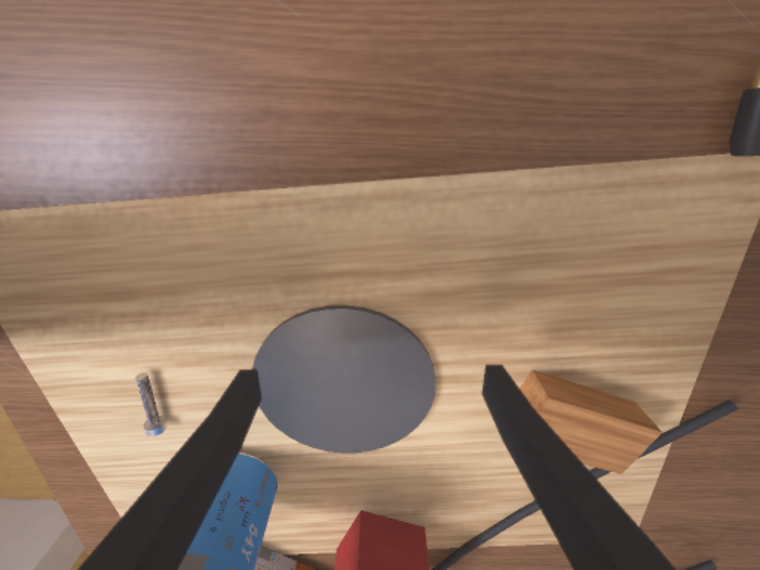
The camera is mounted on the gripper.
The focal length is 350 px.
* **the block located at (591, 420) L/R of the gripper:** Right
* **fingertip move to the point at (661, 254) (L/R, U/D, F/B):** Right 138 mm, up 44 mm, forward 34 mm
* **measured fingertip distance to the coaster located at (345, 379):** 50 mm
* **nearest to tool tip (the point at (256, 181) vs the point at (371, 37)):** The point at (256, 181)
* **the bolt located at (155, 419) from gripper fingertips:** 143 mm
